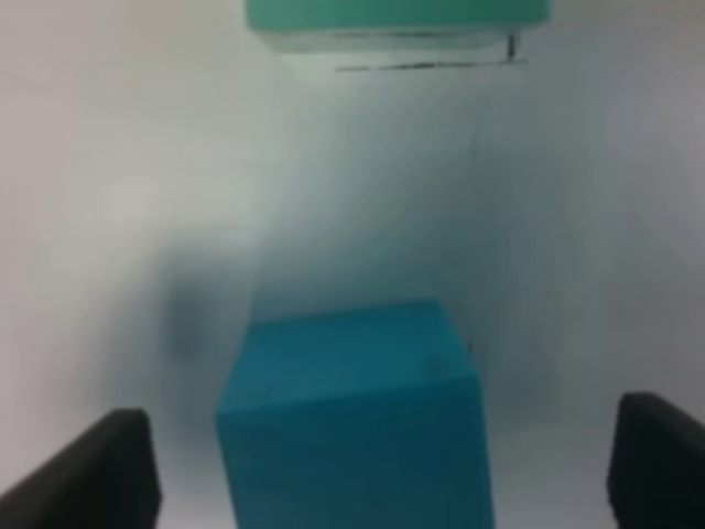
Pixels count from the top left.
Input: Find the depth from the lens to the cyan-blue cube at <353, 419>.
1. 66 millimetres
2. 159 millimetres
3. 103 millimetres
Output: 3
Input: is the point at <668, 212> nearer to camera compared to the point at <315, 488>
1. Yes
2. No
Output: 2
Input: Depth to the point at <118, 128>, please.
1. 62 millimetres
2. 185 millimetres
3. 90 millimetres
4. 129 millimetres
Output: 4
